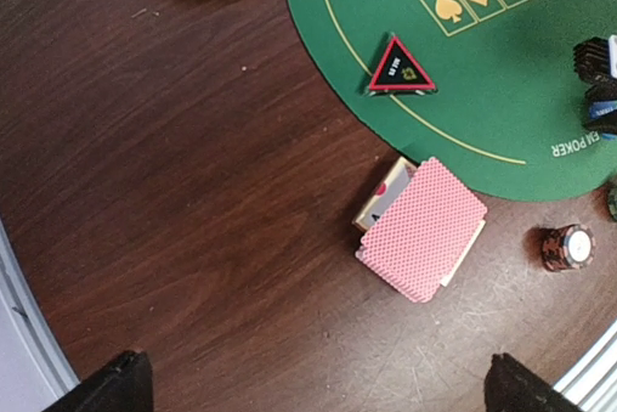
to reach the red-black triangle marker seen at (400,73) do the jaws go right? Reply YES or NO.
YES
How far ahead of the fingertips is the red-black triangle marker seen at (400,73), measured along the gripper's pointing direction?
0.289m along the approach axis.
